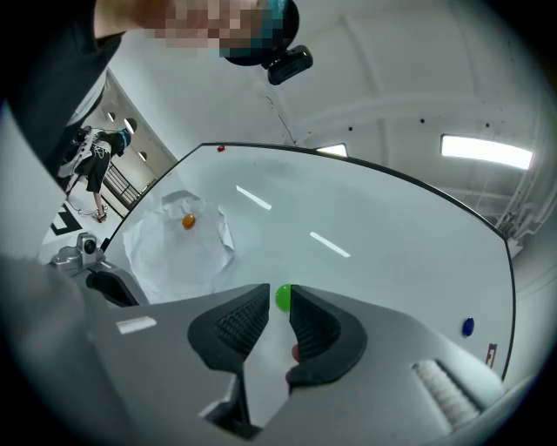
The depth of the surface at 355,213 is nineteen centimetres.
The range from the camera to the surface at 324,301 is eight centimetres.
Of the surface at 381,273 and the surface at 263,111, the one farther from the camera is the surface at 263,111.
The range from the camera to the surface at 301,260 is seventeen centimetres.
The Euclidean distance from the surface at 324,301 to the surface at 381,273 measures twelve centimetres.
The 3D distance between the surface at 263,111 and the surface at 301,260 comes to two hundred thirty-one centimetres.
Looking at the surface at 190,130 and the surface at 395,229, the camera sits closer to the surface at 395,229.
